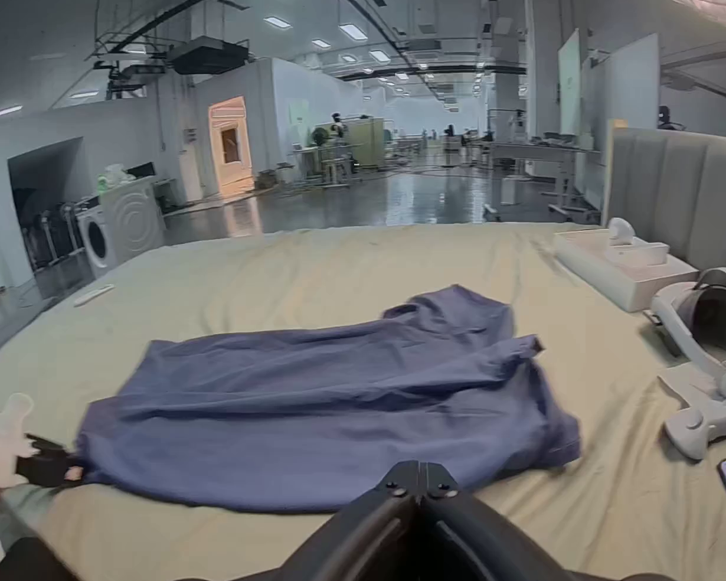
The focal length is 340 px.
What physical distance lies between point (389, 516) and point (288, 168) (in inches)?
274.41

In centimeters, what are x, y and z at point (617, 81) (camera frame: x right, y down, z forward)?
(230.4, -212.6, 220.0)

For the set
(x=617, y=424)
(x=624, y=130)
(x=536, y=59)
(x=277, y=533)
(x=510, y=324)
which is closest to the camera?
(x=277, y=533)

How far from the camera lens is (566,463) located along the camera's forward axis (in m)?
0.252

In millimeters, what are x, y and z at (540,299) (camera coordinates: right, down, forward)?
(318, 12, 548)

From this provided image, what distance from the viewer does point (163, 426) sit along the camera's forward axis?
36.9cm

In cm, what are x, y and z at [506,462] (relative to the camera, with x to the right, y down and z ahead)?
(12.9, 15.8, 26.1)

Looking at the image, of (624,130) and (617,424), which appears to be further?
(624,130)

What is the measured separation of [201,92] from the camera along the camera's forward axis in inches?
248.46

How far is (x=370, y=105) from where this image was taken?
6.285m

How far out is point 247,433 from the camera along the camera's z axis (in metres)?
0.354

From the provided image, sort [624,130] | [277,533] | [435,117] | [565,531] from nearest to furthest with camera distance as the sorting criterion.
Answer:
[565,531]
[277,533]
[624,130]
[435,117]

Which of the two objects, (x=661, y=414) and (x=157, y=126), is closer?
(x=661, y=414)

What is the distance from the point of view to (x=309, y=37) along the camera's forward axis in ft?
19.229

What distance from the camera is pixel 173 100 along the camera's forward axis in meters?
5.900

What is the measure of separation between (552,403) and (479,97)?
6.909 m

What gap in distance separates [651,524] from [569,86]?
4531mm

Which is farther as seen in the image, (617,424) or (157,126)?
(157,126)

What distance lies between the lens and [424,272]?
2.357 ft

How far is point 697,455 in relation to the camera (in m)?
0.198

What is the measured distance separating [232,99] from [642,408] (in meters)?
8.094

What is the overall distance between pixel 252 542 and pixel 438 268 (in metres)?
0.622

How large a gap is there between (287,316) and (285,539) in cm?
41.3
